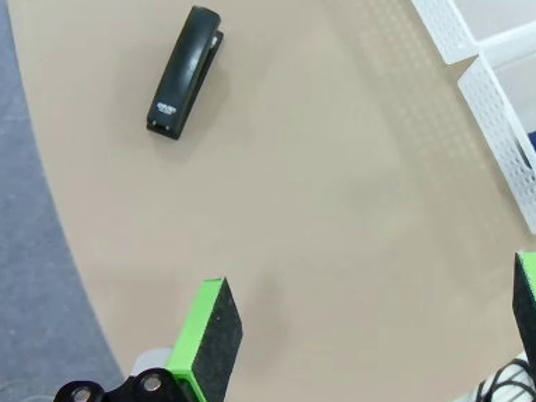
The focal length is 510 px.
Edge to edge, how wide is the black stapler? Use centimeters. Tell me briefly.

Probably around 3.6 centimetres.

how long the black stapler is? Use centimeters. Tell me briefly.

close to 12.0 centimetres

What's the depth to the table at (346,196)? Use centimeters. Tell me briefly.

Approximately 49.0 centimetres.

